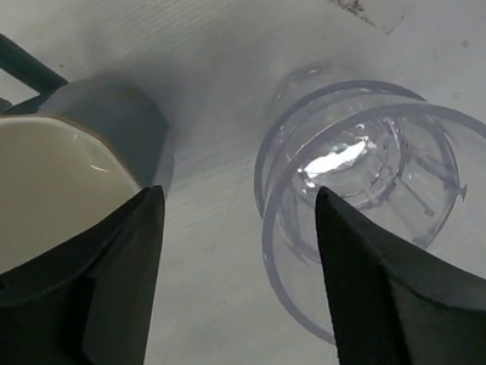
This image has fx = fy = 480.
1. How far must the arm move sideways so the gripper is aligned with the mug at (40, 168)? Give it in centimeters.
8.5 to the left
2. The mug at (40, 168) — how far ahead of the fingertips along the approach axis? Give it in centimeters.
3.3
